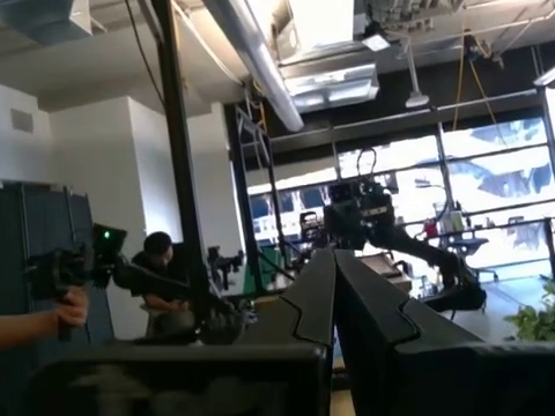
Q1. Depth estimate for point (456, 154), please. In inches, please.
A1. It's about 186.8in away.

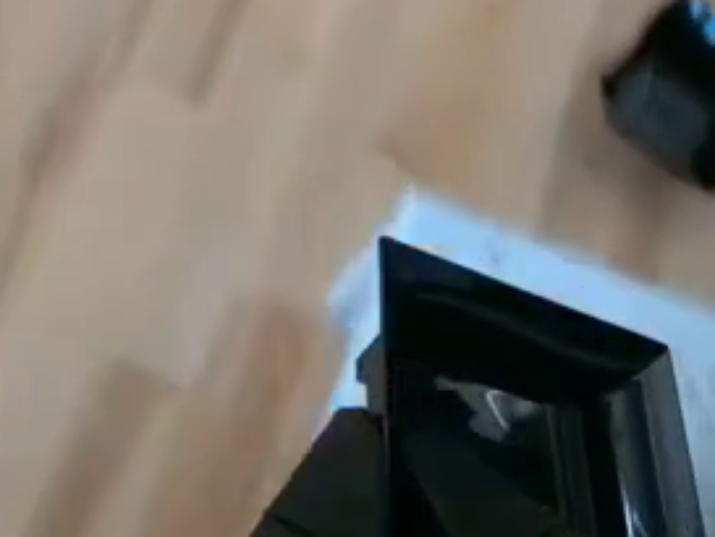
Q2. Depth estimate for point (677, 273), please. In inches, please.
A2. It's about 18.0in away.

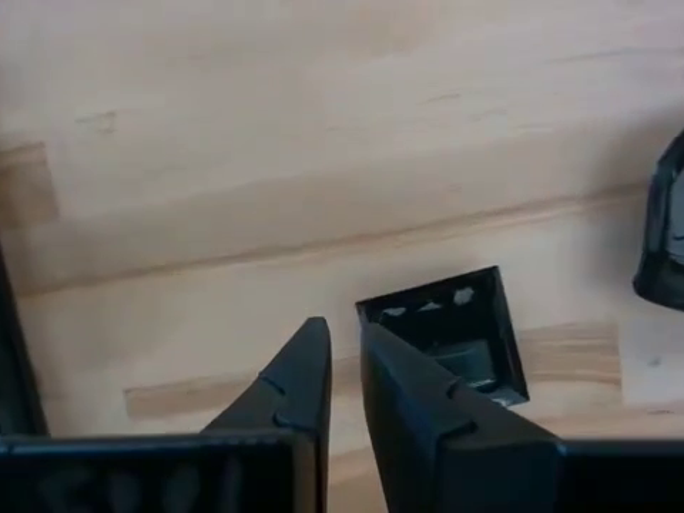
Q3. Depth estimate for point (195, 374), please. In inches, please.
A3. It's about 8.7in away.

